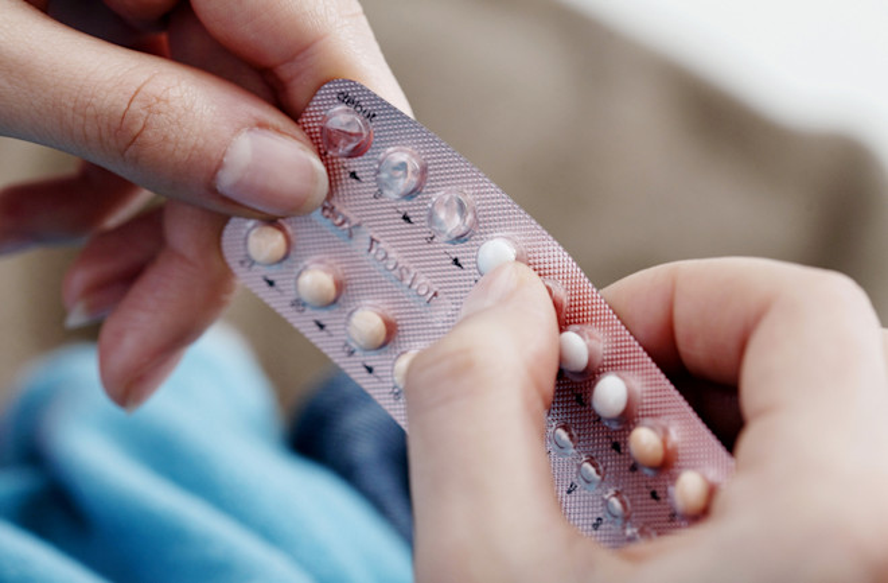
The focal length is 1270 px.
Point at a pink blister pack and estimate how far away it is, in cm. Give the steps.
Position in the image: (424, 286)
Edge pixels: (299, 120), (707, 508)
Size in the image = √((707 - 299)² + (508 - 120)²) = 563 px
Actual size ≈ 8.5 cm
Depth = focal length × actual size / size in the image = 1270 × 8.5 / 563 = 19.2 cm
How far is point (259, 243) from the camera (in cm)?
20.8
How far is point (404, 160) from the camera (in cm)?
19.3
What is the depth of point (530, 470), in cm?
15.3
